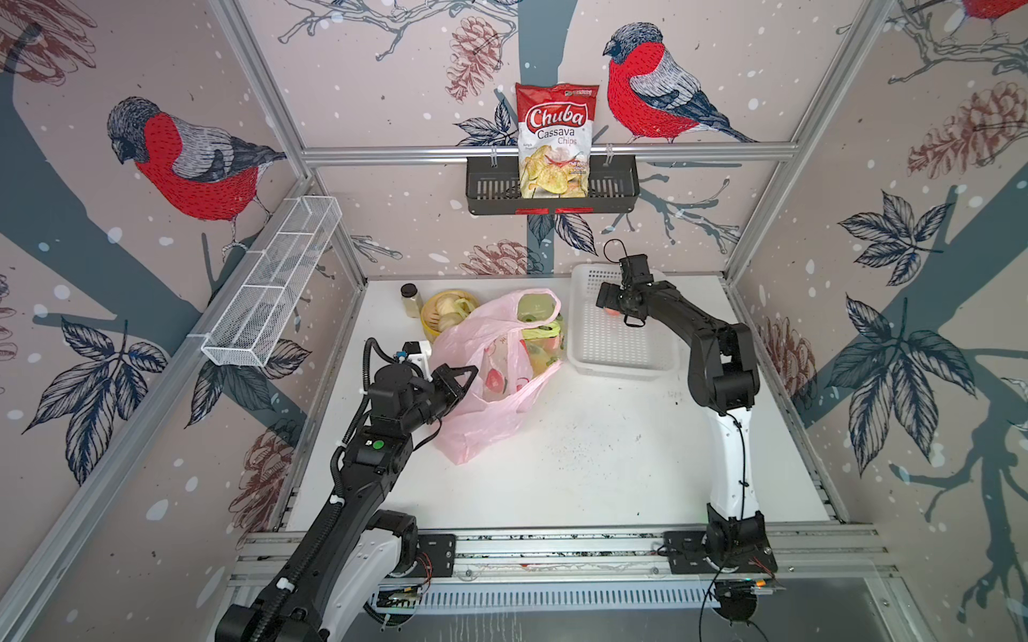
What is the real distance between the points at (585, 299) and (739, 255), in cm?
50.0
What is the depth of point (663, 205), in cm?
111.7
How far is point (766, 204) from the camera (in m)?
1.05
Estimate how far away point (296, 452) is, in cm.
93.1
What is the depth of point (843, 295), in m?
0.84
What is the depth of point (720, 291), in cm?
121.1
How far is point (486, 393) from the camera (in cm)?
90.5
